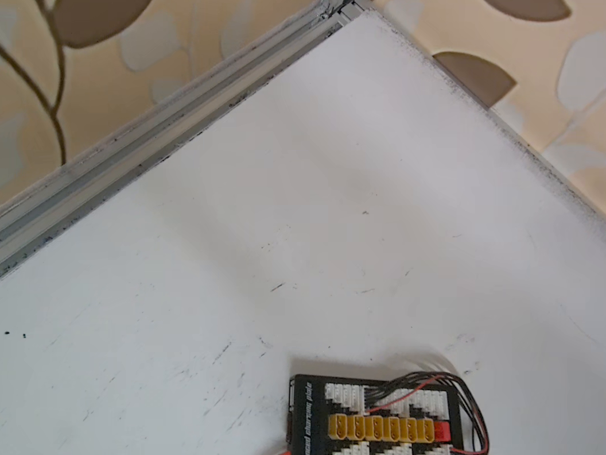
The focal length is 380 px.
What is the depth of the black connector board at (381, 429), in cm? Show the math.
Real size ≈ 13.7 cm
Endpoints: (288, 427), (461, 431)
Size in the image = √((461 - 288)² + (431 - 427)²) = 173 px
Distance from the camera = focal length · real size / size in the image = 380 · 13.7 / 173 = 30.1 cm
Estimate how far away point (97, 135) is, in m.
0.357
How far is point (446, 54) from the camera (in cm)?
48.5
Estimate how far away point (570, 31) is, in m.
0.392
